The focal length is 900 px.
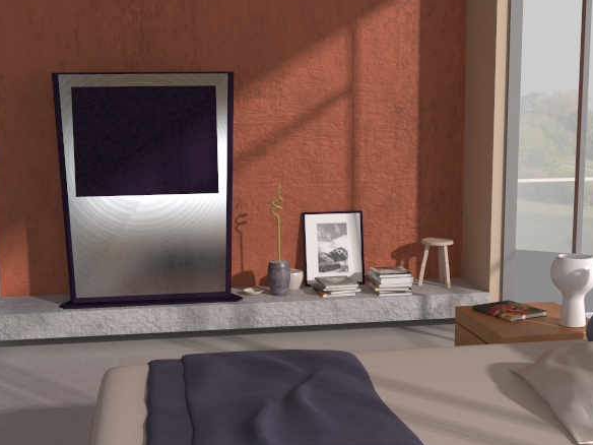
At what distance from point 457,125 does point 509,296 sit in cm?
136

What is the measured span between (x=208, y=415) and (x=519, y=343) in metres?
1.64

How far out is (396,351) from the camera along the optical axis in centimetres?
397

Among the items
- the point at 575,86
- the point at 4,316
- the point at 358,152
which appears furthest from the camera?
the point at 575,86

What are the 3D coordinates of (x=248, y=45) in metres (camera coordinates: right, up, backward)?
(-0.35, 1.28, -6.55)

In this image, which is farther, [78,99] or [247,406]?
[78,99]

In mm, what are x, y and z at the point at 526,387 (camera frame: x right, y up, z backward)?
(881, -633, -3452)

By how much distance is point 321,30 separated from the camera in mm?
6622

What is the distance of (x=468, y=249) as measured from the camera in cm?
689

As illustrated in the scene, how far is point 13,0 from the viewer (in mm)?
6230

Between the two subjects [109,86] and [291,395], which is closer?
[291,395]

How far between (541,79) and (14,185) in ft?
61.3

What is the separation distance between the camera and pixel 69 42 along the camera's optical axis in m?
6.33

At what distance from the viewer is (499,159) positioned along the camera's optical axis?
6378 millimetres

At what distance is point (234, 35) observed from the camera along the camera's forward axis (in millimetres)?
6519

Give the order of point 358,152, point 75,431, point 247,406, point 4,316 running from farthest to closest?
point 358,152 → point 4,316 → point 75,431 → point 247,406

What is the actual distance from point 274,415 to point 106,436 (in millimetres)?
569

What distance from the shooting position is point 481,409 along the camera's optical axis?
3.21 meters

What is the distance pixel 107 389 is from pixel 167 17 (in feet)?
11.9

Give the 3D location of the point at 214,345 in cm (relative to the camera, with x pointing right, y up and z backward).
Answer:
(-56, -85, -614)

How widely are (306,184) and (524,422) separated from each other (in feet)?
12.7

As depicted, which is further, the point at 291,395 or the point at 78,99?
the point at 78,99

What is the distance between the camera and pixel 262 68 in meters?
6.58
